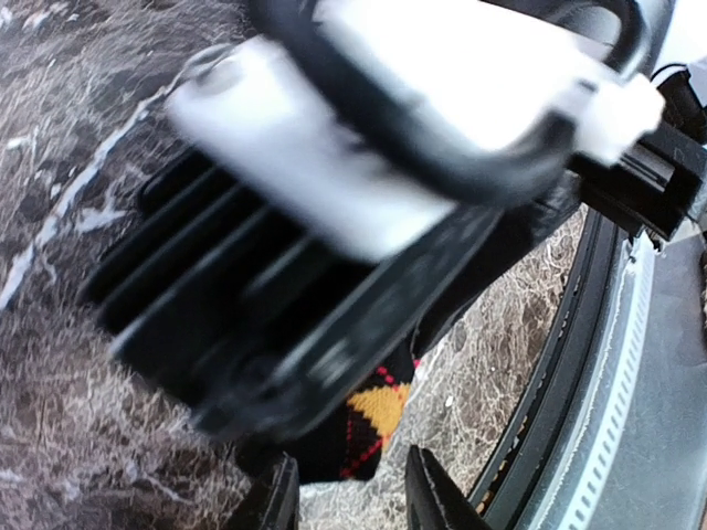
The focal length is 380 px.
Depth reading at pixel (x=152, y=155)? No need to be exact. 14 cm
Depth reading at pixel (x=39, y=421)? No need to be exact. 9 cm
Depth reading at pixel (x=610, y=387)? No need to be exact. 22 cm
Depth reading at pixel (x=66, y=345)? No need to be exact. 11 cm
Depth reading at pixel (x=29, y=398)? No need to be exact. 9 cm
Depth reading at pixel (x=401, y=395)? No need to be exact. 12 cm
